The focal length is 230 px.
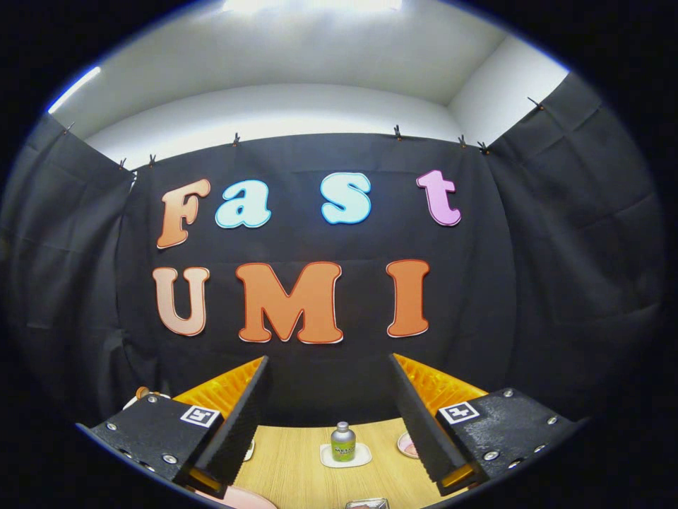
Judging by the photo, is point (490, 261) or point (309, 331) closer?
point (309, 331)

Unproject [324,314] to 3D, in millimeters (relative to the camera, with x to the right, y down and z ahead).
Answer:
(-47, 227, 743)

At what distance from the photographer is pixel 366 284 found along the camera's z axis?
78.0cm

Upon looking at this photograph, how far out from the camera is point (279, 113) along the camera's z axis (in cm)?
125.5

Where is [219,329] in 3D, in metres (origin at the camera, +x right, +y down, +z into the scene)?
(-0.424, 0.303, 0.709)

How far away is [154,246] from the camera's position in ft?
2.556

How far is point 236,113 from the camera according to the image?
4.014ft

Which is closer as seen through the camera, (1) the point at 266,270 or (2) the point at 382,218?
(1) the point at 266,270

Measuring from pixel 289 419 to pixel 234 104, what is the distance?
2188mm

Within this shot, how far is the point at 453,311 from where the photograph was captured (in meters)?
0.773

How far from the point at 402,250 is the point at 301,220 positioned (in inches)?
15.28

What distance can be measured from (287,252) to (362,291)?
0.304 metres

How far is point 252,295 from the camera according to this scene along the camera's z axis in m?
0.745

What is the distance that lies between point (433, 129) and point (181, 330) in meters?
1.987

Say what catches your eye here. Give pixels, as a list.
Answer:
- small white coaster (362,458)

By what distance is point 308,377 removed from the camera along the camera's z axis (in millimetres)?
680

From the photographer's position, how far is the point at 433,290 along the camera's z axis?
2.591 feet
